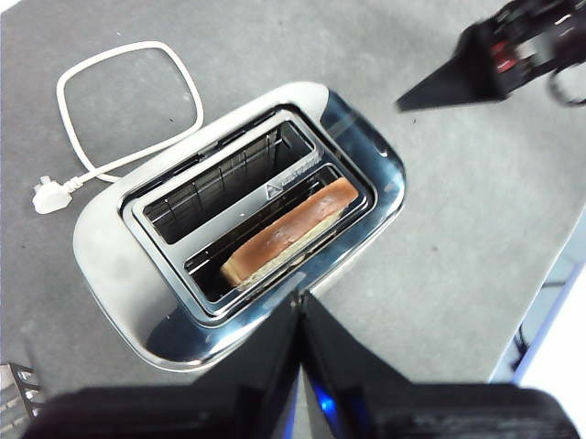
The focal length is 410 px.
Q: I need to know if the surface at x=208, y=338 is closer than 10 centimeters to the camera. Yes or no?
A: No
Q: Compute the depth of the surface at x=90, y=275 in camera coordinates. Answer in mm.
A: About 286 millimeters
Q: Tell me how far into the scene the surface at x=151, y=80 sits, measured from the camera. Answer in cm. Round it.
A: About 56 centimeters
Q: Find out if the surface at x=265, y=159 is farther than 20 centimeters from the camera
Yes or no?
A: Yes
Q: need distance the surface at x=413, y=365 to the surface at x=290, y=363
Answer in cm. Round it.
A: About 41 centimeters
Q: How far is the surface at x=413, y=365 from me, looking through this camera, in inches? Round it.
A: About 18 inches
